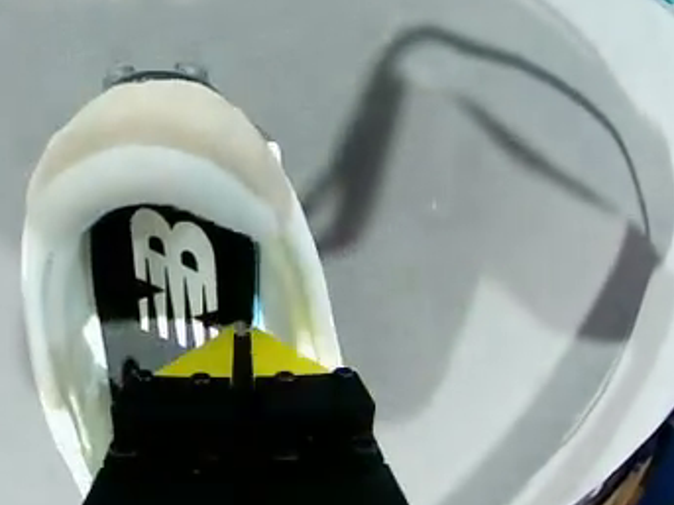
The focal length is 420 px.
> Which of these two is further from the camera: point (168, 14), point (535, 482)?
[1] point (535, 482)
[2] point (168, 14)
1
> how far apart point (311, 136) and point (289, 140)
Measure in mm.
10mm
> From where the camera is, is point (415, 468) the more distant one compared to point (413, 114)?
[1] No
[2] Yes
2
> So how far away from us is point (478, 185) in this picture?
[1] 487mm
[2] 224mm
2
